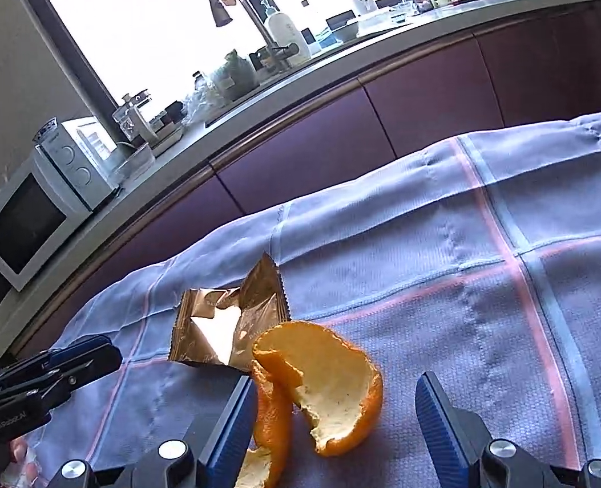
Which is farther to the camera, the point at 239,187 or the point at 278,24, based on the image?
the point at 278,24

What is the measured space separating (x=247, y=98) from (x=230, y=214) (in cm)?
49.8

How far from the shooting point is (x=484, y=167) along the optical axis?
0.23m

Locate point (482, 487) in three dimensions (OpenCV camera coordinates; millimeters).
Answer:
(41, 54, 57)

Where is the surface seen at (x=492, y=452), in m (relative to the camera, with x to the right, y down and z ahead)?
(0.045, 0.048, 0.063)

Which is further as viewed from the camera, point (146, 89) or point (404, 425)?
point (146, 89)

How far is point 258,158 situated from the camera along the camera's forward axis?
66.1 centimetres

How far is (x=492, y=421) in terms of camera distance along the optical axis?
10.9cm

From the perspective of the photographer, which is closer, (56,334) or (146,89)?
(56,334)

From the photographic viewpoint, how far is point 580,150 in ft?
0.61

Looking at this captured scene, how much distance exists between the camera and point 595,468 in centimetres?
4.7

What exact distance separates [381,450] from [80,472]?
4.63 inches

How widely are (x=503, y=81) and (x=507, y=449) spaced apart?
93.0cm

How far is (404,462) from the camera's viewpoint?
4.63 inches

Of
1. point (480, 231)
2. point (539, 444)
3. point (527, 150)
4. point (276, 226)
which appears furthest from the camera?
point (276, 226)

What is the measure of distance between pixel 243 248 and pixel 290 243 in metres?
0.05

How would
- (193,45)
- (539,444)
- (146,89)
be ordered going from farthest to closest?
(193,45) → (146,89) → (539,444)

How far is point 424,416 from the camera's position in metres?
0.10

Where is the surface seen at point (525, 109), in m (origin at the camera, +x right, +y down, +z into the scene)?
(0.588, -0.394, 0.763)

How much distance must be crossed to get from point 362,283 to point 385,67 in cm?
60.0

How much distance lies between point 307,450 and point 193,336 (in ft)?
0.41

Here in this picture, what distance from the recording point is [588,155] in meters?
0.18

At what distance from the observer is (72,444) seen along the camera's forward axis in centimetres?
24.2
